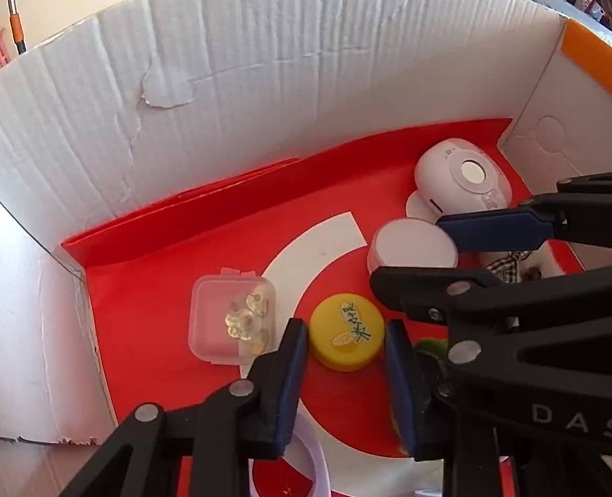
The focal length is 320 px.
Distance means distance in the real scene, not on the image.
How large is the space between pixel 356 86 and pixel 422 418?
11.8cm

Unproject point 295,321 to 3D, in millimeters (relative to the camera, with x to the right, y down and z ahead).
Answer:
(-4, 27, 117)

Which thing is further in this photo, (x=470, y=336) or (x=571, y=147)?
(x=571, y=147)

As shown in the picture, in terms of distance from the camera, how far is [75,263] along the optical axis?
4.86 inches

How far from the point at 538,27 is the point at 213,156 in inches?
6.56

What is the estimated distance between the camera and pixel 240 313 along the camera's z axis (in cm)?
12.2

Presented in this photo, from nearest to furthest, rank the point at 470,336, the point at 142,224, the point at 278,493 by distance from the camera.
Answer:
the point at 470,336
the point at 278,493
the point at 142,224

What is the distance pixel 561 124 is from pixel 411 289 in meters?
0.14

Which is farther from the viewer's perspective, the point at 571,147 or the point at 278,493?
the point at 571,147

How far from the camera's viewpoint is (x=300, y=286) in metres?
0.14

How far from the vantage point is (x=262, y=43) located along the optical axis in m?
0.09

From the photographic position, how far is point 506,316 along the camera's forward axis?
71 millimetres

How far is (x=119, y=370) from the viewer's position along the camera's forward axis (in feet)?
0.38

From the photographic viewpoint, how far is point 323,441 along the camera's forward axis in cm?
10.8

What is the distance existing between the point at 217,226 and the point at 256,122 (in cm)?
5.3

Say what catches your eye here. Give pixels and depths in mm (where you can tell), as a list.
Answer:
- yellow cap [346, 331]: 118 mm
- clear square container [232, 319]

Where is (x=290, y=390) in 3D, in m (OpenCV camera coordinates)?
(-0.005, 0.040, 0.086)

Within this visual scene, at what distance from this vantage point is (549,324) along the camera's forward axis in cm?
6.5
